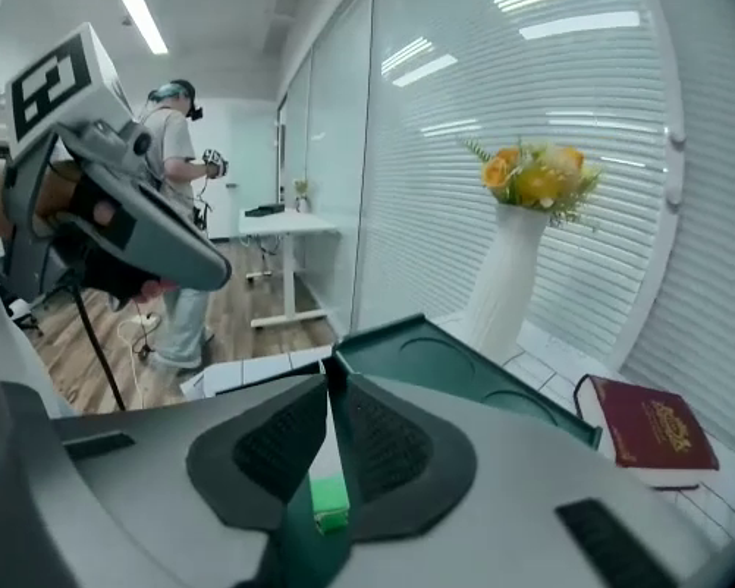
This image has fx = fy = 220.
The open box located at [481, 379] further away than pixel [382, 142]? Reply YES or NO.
NO.
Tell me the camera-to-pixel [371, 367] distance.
8.7 inches.
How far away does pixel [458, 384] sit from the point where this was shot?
8.2 inches.
